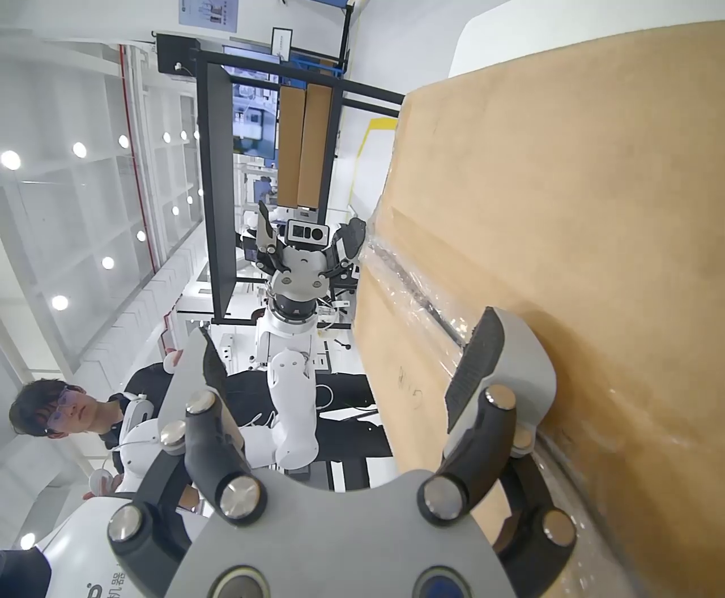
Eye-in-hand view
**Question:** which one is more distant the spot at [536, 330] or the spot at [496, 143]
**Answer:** spot at [496, 143]

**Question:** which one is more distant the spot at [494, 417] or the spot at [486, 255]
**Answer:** spot at [486, 255]

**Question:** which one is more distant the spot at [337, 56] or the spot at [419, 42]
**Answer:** spot at [337, 56]

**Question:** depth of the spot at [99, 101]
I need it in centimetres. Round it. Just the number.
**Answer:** 335

